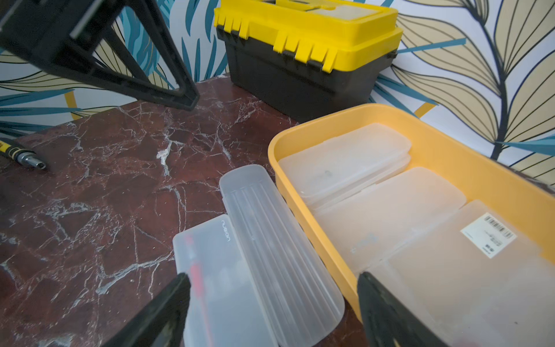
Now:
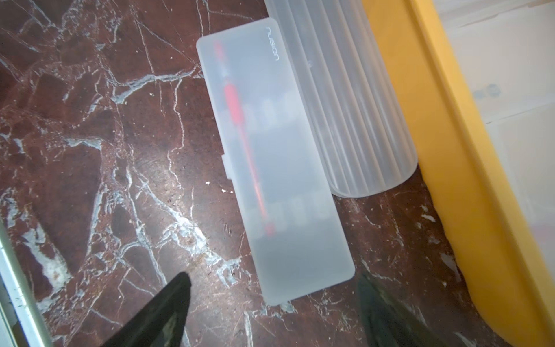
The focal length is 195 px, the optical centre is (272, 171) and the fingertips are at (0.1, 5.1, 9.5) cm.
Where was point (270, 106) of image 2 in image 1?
[225, 274]
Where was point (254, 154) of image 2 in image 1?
[211, 321]
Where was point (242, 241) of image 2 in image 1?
out of view
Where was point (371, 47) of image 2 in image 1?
[292, 220]
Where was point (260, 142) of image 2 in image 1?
[217, 309]
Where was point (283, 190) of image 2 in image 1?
out of view
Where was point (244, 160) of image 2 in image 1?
[203, 330]
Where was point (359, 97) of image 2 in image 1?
[291, 256]
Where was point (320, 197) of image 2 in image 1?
out of view
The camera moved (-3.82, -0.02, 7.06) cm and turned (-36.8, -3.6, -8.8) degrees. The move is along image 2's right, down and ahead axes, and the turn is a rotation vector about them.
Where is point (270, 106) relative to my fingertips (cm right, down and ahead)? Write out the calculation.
Same point in image 1: (225, 274)
Lens distortion: small
Corrected for the turn = (225, 274) rotated by (36.8, 3.6, 8.8) degrees = (238, 134)
Shift in x = 238 - 270 = -32 px
Pixels from centre = 238 - 272 = -34 px
Depth = (focal length * move right - pixels from centre * move ahead) / shift = (195 * (-3.82) - (-34) * 7.06) / (-32) = (-744.9 - (-240.04)) / (-32) = -504.86 / (-32) = 15.8 cm
Right of the camera ~ -0.2 cm
Down from the camera ~ -4.9 cm
From the fingertips = (right, down, depth) - fingertips = (-0.2, -4.9, 15.8) - (0.1, 5.1, 9.5) = (-0.3, -10.0, 6.3) cm
Between the fingers? no
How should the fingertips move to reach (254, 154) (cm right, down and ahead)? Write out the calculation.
Same point in image 1: (211, 321)
Lens distortion: small
Corrected for the turn = (211, 321) rotated by (36.8, 3.6, 8.8) degrees = (226, 166)
Shift in x = 226 - 254 = -28 px
Pixels from centre = 226 - 272 = -46 px
Depth = (focal length * move right - pixels from centre * move ahead) / shift = (195 * (-3.82) - (-46) * 7.06) / (-28) = (-744.9 - (-324.76)) / (-28) = -420.14 / (-28) = 15.0 cm
Right of the camera = (x - centre x) * depth / focal length = (254 - 272) * 15.0 / 195 = -1.4 cm
Down from the camera = (y - centre y) * depth / focal length = (154 - 171) * 15.0 / 195 = -1.3 cm
From the fingertips = (right, down, depth) - fingertips = (-1.4, -1.3, 15.0) - (0.1, 5.1, 9.5) = (-1.5, -6.4, 5.5) cm
Between the fingers? no
